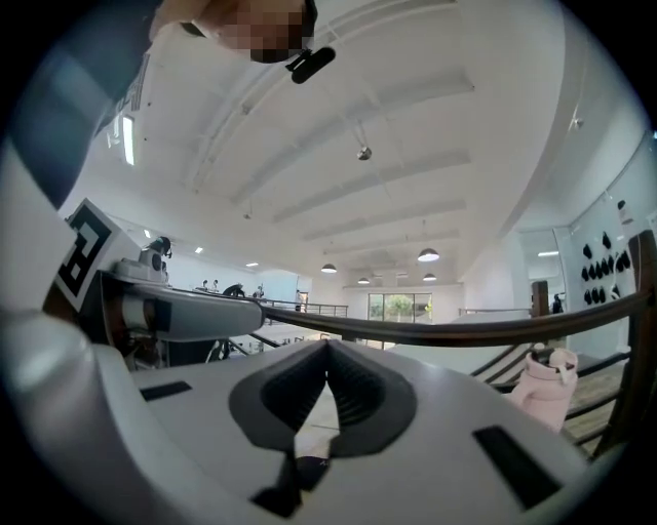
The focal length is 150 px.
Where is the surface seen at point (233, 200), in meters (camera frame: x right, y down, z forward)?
(-3.076, -2.063, 4.299)

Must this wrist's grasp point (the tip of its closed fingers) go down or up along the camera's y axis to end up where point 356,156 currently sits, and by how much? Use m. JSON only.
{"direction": "up", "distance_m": 2.287}

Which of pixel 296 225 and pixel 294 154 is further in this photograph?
pixel 296 225

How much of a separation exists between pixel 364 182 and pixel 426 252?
7.679 ft

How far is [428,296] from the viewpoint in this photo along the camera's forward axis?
6137mm

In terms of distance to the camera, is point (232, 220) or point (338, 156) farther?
point (232, 220)

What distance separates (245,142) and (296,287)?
18.750 feet

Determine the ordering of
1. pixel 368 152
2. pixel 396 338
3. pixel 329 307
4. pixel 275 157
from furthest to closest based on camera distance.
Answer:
1. pixel 329 307
2. pixel 275 157
3. pixel 368 152
4. pixel 396 338

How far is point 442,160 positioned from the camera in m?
2.416

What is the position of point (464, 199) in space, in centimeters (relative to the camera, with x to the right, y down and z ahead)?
(369.0, -178.2, 323.9)

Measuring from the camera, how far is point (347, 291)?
7.409 meters

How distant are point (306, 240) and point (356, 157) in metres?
4.054

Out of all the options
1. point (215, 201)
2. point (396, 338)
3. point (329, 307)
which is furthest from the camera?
point (329, 307)

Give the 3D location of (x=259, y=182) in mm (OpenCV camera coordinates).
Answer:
(-1760, -2077, 3421)

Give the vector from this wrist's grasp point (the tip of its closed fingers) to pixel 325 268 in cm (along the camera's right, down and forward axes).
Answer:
(-11.7, 8.2, 554.6)

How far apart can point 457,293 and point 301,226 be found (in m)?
7.051

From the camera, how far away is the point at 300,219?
5288 mm

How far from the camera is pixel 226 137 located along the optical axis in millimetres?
1980

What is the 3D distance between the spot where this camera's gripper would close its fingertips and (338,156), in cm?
355.2

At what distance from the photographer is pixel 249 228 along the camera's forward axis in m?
5.257

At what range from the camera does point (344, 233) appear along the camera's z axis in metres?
5.700

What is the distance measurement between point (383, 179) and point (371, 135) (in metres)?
1.123

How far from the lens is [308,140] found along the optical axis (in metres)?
2.440

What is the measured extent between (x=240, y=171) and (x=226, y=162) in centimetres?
41.8

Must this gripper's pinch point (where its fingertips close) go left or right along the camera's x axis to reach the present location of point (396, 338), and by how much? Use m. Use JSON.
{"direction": "right", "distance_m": 0.260}

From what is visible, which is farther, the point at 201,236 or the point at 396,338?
the point at 201,236

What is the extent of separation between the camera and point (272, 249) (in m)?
5.913
